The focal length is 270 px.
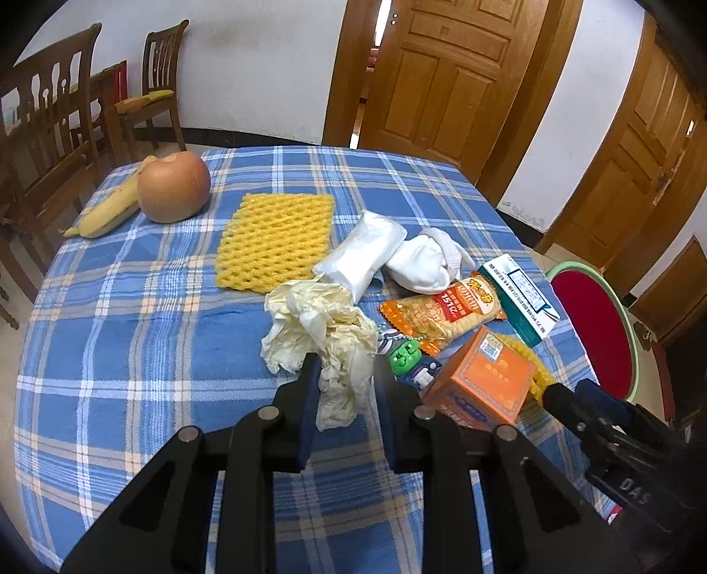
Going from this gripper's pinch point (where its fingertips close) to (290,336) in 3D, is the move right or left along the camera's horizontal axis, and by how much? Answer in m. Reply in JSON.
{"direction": "left", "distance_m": 0.029}

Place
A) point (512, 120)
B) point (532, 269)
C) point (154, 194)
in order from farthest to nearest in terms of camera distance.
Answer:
point (512, 120), point (532, 269), point (154, 194)

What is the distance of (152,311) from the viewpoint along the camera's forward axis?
158 millimetres

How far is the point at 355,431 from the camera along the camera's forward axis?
14.1cm

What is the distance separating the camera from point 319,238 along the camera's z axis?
0.187 metres

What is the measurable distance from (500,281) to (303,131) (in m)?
1.398

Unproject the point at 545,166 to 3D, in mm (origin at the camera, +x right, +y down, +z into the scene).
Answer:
(952, -613, 967)

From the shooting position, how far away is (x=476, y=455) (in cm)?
6.0

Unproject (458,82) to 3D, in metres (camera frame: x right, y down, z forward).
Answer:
(0.567, -1.099, 1.026)

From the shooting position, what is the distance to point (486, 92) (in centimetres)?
98.4

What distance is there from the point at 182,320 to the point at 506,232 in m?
0.368

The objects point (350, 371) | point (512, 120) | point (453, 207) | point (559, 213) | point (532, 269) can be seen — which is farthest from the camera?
point (559, 213)

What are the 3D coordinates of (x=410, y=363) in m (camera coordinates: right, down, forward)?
(0.036, 0.043, 0.158)

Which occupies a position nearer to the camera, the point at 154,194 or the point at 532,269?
the point at 154,194

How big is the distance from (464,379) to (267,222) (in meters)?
0.164

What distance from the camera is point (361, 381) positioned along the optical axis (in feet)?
0.357

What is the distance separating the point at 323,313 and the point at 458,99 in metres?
1.541

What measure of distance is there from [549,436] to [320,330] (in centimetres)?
20.1

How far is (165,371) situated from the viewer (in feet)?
0.447

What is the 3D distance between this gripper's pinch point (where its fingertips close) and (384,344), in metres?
0.038

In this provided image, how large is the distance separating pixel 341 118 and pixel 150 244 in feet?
4.142

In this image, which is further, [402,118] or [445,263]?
[402,118]

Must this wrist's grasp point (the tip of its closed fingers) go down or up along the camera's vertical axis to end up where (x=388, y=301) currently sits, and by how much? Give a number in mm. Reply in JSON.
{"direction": "up", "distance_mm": 28}

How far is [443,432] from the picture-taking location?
0.066m

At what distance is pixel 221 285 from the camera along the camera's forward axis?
174 mm

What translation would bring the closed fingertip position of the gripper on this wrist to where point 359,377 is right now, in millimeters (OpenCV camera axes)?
(4, 0, -22)

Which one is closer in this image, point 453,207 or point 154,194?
point 154,194
